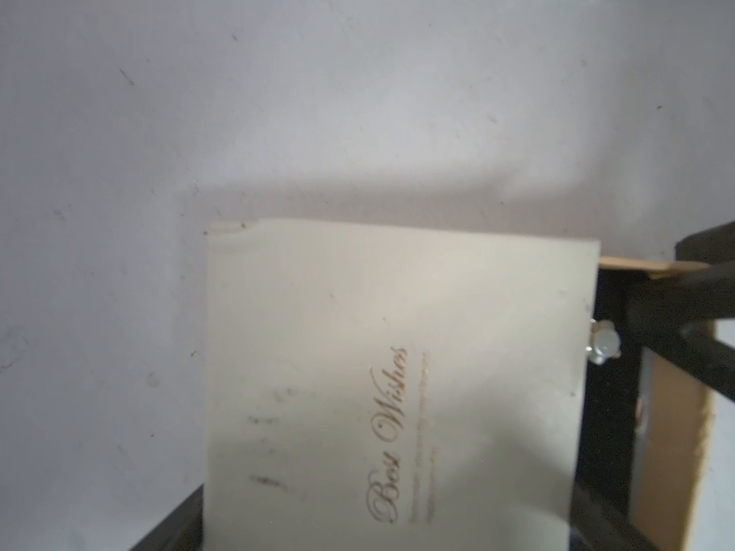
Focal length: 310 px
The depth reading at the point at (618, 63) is 4.4 inches.
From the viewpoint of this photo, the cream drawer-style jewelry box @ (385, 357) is 2.6 inches away.
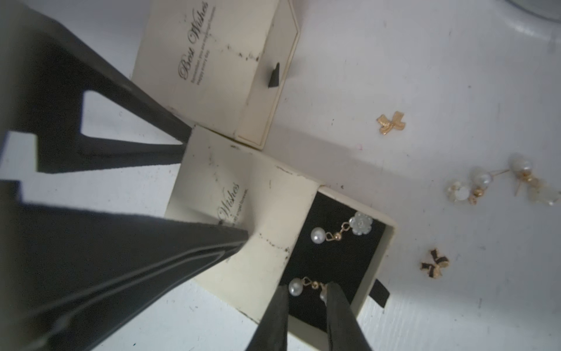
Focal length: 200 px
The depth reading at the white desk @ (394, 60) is 4.9 inches.
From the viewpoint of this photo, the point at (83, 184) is 6.9 inches away.
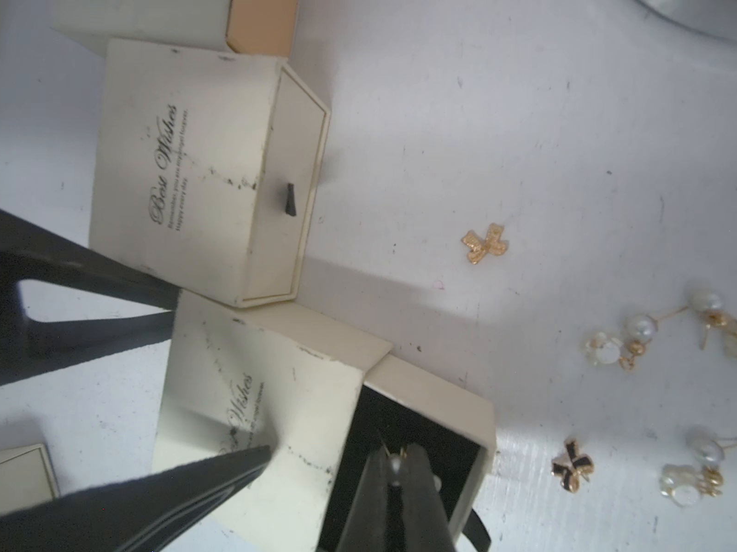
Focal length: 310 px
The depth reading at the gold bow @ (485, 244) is 4.7 inches.
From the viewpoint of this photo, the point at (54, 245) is 3.8 inches away.
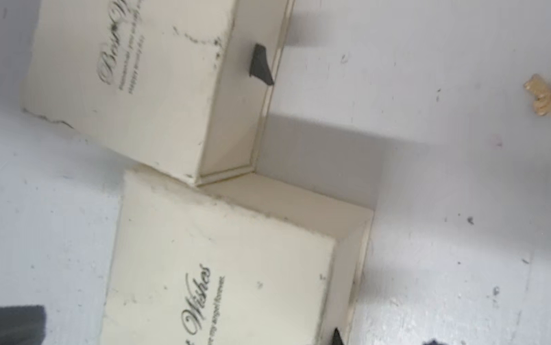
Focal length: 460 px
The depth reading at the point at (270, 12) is 6.1 inches.
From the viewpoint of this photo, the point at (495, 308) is 5.9 inches away.
